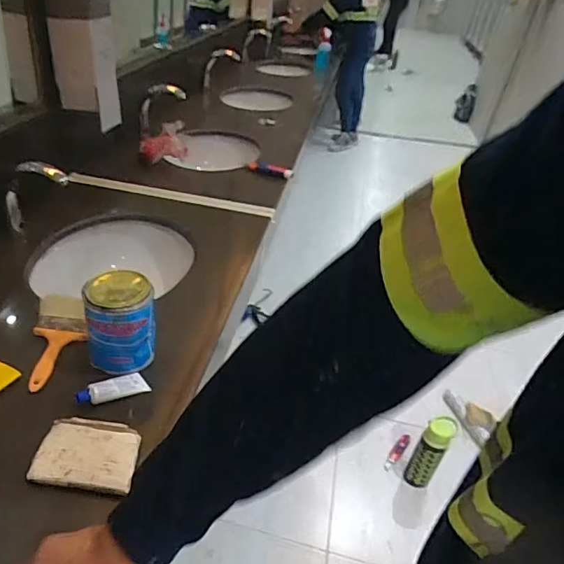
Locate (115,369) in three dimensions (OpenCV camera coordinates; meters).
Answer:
(-0.263, 0.135, 0.725)

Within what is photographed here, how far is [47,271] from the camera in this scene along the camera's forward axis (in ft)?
3.56

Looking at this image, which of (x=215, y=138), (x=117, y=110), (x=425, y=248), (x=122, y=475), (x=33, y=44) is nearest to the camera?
(x=425, y=248)

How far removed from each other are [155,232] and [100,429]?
73.3cm

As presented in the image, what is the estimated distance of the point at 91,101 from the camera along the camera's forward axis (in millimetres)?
1299

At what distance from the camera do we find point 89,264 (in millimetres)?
1155

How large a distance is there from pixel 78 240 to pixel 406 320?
3.401 ft

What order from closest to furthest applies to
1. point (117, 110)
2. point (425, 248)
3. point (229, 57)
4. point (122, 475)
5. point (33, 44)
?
point (425, 248), point (122, 475), point (33, 44), point (117, 110), point (229, 57)

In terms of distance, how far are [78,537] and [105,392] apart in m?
0.31

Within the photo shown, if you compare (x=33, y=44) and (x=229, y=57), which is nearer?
(x=33, y=44)

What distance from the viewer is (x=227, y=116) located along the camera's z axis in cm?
213.1

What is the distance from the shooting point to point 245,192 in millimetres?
1596

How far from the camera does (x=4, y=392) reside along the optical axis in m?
0.64

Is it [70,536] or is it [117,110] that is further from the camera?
[117,110]

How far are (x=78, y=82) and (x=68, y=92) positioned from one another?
0.03 metres

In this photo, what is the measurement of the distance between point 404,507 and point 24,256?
4.332 feet

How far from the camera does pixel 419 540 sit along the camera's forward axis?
1.51 metres

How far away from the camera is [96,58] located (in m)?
1.24

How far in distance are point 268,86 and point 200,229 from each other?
168.6 cm

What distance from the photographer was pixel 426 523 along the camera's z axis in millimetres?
1538

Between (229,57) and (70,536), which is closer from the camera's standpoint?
(70,536)

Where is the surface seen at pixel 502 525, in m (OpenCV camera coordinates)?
(0.120, 0.135, 0.277)

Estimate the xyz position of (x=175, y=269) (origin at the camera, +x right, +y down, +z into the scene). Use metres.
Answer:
(-0.280, -0.033, 1.258)
